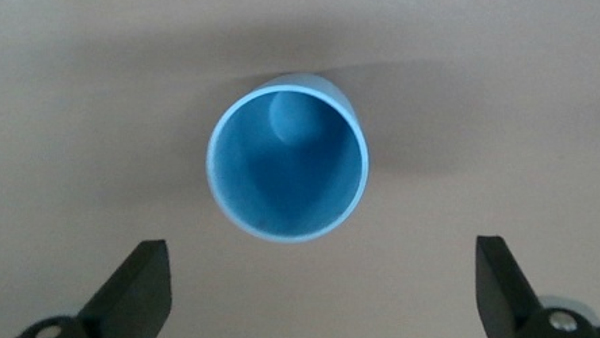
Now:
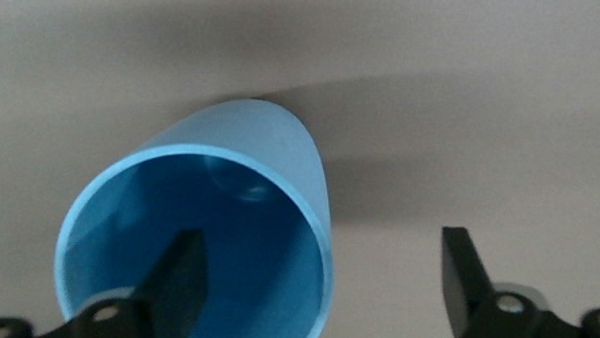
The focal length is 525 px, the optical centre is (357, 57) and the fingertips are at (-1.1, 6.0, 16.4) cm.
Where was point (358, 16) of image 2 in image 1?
[377, 22]
